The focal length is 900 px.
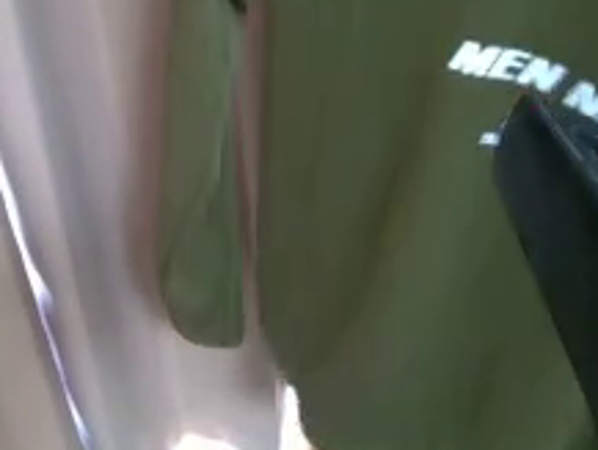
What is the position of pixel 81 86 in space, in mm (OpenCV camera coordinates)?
(-150, -96, 603)

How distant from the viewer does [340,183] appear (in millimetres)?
565

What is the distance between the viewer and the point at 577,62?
432mm

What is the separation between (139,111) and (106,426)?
357 mm

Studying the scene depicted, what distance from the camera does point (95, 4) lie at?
0.572 m

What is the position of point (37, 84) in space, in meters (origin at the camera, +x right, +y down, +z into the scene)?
(-0.169, -0.092, 0.561)

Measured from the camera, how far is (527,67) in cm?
44.3

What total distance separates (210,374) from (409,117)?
490mm

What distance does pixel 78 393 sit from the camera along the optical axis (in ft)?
2.619

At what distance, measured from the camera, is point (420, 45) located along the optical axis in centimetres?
46.2

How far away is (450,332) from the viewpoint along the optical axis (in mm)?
594

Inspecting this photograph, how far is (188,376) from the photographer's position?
90.5 cm

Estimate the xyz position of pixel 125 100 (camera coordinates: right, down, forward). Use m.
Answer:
(-0.125, -0.090, 0.634)

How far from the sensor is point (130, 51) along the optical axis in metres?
0.608
